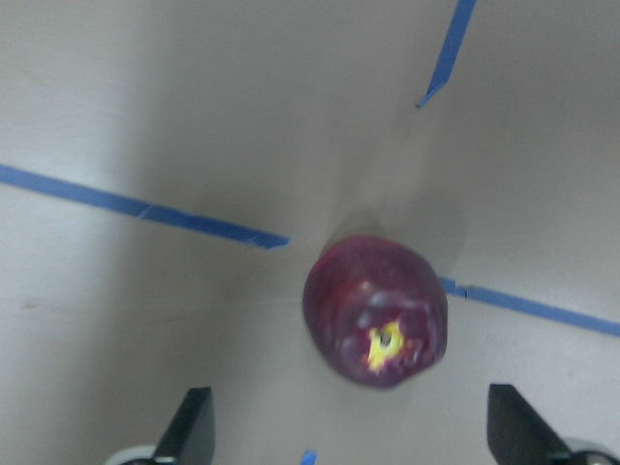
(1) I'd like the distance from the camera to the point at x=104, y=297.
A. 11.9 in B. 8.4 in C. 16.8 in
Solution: A
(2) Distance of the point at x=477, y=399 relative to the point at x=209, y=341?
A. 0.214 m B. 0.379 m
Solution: A
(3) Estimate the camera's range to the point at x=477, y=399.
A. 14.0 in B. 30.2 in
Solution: A
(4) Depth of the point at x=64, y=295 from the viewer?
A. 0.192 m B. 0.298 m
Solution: B
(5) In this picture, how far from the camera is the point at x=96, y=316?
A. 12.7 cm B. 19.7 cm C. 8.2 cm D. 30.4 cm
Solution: D
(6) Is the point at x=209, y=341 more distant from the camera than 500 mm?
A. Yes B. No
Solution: B
